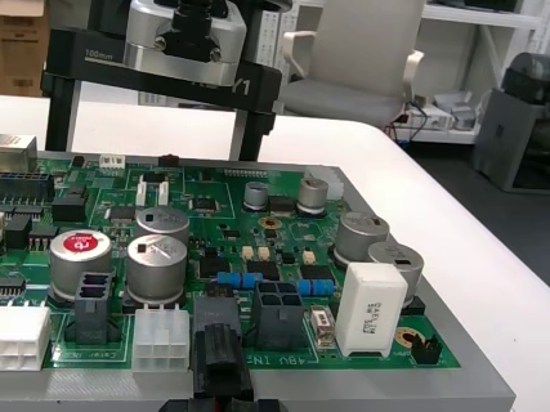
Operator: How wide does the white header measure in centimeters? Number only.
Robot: 1.4
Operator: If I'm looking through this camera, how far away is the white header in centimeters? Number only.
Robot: 12.5
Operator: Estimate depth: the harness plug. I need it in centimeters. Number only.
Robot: 10.9
